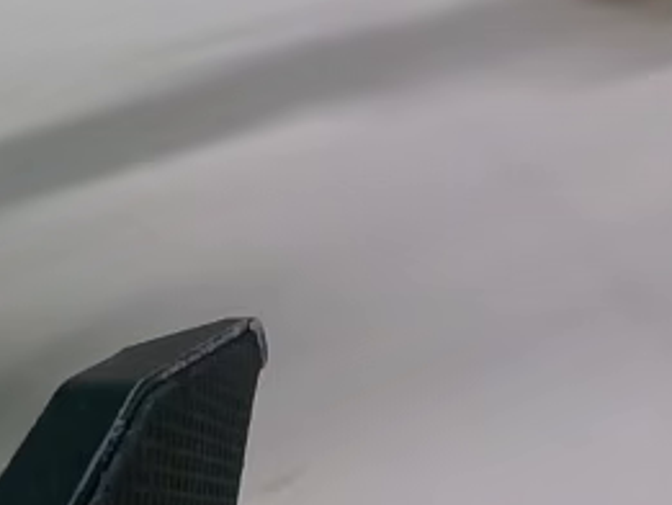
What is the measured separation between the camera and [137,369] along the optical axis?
0.08 metres

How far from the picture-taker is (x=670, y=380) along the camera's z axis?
41.2 centimetres

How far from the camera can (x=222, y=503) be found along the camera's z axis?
92 millimetres

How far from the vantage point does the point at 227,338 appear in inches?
3.85
